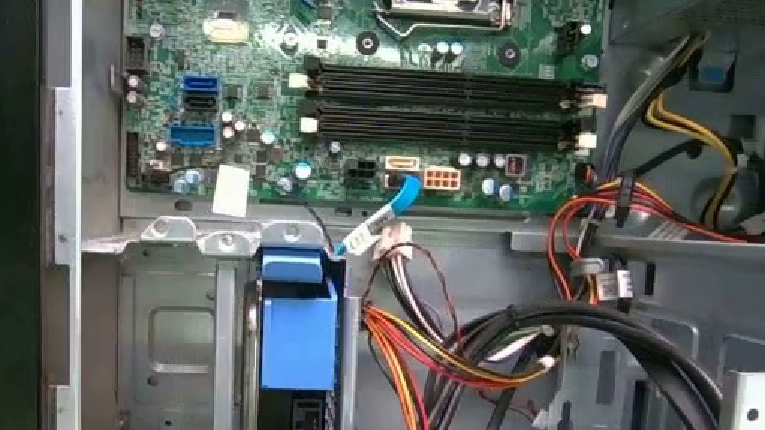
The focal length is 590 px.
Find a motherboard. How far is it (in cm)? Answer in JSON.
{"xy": [331, 54], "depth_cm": 30.0}
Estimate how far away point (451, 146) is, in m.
0.306
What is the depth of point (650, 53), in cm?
32.2
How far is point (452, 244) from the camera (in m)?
0.326
